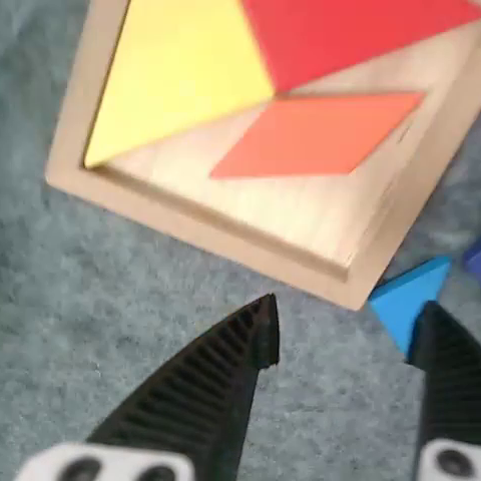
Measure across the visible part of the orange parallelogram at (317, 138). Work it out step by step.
Physical size ≈ 2.7 cm
Edges: (316, 96), (318, 174)
Size in pixels = √((318 − 316)² + (174 − 96)²) = 78 px
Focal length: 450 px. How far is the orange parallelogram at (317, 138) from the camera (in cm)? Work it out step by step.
Depth = focal length × physical size ÷ size in pixels = 450 × 2.7 ÷ 78 = 15.6 cm
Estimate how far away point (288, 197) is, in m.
0.17
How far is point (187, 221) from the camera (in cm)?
16.6
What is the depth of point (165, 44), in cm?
14.7
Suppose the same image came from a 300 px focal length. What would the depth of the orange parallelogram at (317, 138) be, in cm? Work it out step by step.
Depth = focal length × physical size ÷ size in pixels = 300 × 2.7 ÷ 78 = 10.4 cm
